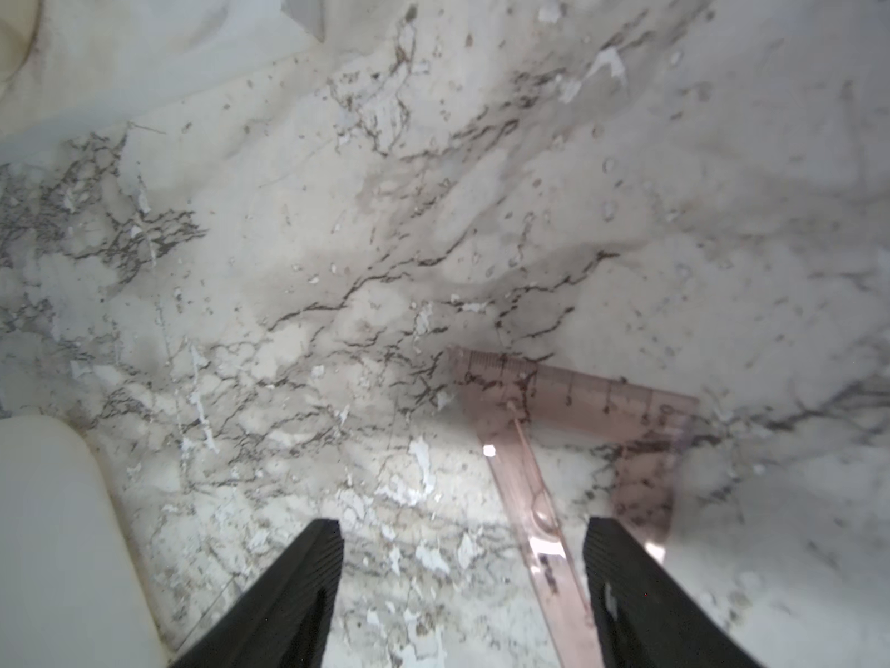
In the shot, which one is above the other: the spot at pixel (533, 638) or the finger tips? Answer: The finger tips appear above the spot at pixel (533, 638) in the shot.
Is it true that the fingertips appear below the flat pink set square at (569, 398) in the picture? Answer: Yes.
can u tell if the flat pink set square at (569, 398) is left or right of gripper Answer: It's right for the flat pink set square at (569, 398).
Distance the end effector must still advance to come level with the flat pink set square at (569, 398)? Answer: 2.5 cm from the fingertips.
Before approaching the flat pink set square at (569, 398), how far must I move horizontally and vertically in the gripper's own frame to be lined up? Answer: The in-plane displacement from the gripper axis to the flat pink set square at (569, 398) amounts to 3.2 cm to the right and 2.5 cm up.
